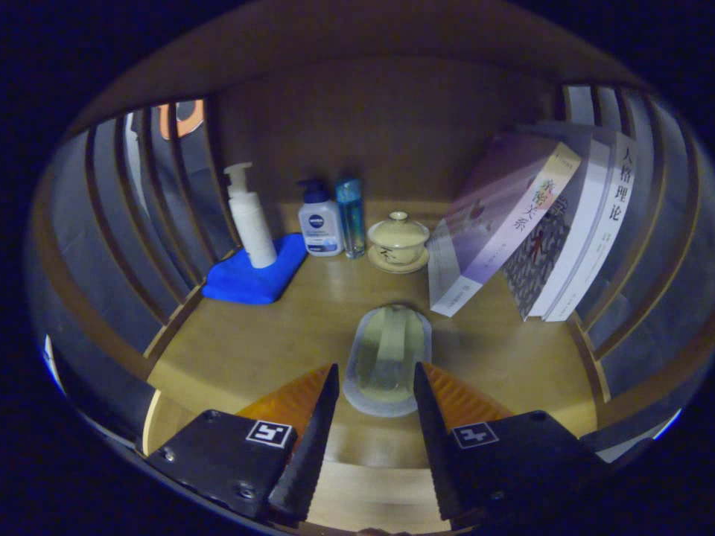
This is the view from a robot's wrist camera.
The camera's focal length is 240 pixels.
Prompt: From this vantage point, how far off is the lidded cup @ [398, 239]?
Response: around 11.7 inches

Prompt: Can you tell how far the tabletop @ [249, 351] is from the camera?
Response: around 9.4 inches

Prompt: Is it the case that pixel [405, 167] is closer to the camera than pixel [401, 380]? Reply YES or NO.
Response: NO

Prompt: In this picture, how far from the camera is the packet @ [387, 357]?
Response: around 6.8 inches

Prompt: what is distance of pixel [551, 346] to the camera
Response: around 7.4 inches

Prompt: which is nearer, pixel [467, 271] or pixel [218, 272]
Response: pixel [467, 271]

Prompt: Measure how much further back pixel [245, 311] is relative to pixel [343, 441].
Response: around 5.7 inches

